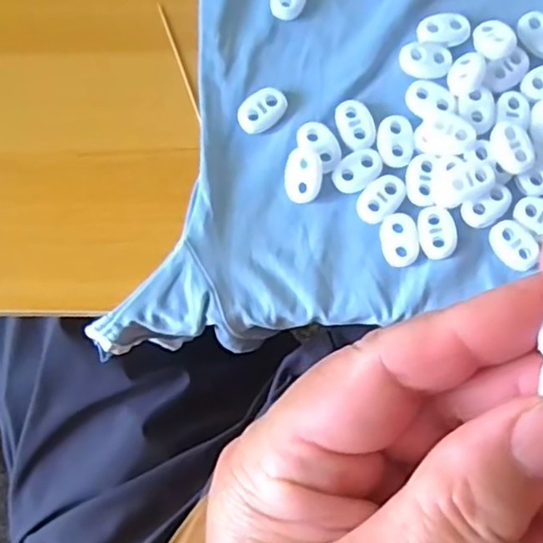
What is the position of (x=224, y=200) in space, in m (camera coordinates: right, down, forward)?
(-0.020, -0.029, 0.266)

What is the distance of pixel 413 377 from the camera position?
0.126 m

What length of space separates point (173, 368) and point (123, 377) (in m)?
0.026

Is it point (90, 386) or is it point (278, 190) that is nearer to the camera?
point (278, 190)

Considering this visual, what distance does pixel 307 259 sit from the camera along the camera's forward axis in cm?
26.1

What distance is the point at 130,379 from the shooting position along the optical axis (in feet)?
1.043

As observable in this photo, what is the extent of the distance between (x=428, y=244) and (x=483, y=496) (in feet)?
0.506

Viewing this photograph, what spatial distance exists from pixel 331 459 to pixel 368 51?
208mm

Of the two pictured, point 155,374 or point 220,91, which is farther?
point 155,374

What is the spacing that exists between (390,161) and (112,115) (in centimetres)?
12.4

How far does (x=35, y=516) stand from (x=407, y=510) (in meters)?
0.267

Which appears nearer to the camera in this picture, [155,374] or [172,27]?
[172,27]

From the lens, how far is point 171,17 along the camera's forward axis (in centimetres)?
29.3

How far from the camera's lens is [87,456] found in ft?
1.048

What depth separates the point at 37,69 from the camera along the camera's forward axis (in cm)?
28.4

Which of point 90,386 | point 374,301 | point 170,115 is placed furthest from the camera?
point 90,386

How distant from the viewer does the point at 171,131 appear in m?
0.284

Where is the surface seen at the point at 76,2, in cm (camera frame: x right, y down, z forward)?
(-8.7, -12.0, 29.4)

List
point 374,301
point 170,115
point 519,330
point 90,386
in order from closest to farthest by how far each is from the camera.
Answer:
point 519,330, point 374,301, point 170,115, point 90,386

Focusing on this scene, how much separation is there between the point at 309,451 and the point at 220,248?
0.149m

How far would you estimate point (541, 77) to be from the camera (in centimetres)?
27.2

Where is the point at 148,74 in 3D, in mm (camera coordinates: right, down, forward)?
(-55, -87, 287)

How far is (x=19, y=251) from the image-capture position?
0.895 feet
